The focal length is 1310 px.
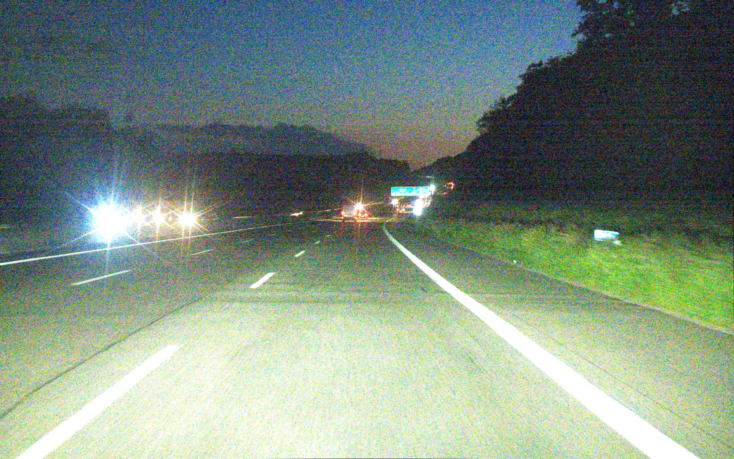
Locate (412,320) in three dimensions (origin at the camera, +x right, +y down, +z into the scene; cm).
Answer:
(68, 134, 1845)

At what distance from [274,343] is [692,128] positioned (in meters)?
31.4

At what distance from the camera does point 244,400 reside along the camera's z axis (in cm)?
1062

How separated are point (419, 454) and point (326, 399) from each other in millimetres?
2488

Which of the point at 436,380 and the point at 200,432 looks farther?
the point at 436,380

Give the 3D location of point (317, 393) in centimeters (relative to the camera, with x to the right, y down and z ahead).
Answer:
(-40, 141, 1106)

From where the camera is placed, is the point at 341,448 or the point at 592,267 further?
the point at 592,267

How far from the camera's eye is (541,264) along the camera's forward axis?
37.0 m

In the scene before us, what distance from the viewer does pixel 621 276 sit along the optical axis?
25.6m

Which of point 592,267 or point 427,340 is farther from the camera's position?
point 592,267

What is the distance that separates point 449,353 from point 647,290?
943cm

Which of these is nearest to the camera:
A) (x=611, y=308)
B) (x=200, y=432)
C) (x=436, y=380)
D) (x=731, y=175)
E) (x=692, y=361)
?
(x=200, y=432)

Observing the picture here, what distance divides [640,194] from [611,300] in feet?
72.1

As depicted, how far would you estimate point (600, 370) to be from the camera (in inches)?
511

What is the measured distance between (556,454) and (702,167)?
3257 cm

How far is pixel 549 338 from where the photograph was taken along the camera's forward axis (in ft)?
53.1

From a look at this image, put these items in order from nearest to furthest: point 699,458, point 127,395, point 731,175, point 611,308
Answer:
point 699,458
point 127,395
point 611,308
point 731,175

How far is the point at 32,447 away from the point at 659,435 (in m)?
4.27

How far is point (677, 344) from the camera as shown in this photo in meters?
15.7

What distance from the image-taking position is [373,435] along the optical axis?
8.93 meters

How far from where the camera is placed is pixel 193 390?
11.1 metres

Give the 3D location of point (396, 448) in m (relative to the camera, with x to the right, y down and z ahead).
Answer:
(0.20, 1.44, 8.50)

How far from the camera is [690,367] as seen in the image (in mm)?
13457
